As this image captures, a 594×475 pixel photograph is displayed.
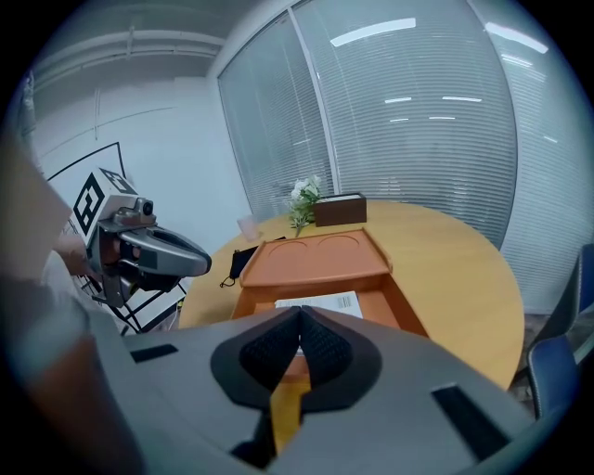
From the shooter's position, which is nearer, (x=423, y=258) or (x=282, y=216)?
(x=423, y=258)

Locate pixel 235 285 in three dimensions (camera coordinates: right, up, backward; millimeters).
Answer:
(-161, -123, -326)

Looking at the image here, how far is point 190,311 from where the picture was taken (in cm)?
25.7

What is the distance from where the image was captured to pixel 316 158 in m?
0.885

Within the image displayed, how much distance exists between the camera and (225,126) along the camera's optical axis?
1.232 meters

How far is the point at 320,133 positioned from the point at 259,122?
0.617 metres

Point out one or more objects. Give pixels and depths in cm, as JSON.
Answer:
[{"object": "bandage box", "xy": [321, 301], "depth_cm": 20.6}]

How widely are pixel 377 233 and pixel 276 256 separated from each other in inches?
12.85

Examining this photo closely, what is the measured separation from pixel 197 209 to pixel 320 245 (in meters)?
1.515

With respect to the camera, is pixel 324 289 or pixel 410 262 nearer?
pixel 324 289

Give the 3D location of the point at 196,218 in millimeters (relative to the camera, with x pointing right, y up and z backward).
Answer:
(-1076, 190, -1272)

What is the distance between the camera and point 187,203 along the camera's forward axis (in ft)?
3.940

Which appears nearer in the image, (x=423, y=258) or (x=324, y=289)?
(x=324, y=289)

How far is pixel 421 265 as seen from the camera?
0.245 m

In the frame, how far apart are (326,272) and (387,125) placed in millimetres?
826

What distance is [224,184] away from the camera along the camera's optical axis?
139.4 cm

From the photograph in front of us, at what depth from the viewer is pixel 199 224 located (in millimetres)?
1292

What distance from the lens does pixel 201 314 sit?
248 millimetres
